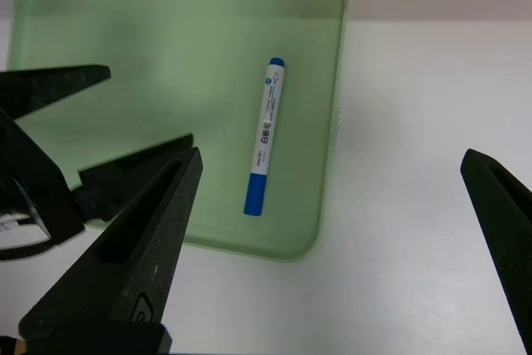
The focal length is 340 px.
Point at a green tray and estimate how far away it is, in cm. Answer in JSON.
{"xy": [146, 30], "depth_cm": 35.9}
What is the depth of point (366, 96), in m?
0.306
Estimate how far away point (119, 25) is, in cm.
36.7
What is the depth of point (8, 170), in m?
0.156
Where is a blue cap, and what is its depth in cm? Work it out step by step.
Position in the image: (255, 194)
Edges: (252, 215), (258, 174)
Size in pixels = √((258 − 252)² + (215 − 174)²) = 41 px
Physical size ≈ 3.7 cm
Depth = focal length × physical size / size in pixels = 340 × 3.7 / 41 = 30.7 cm
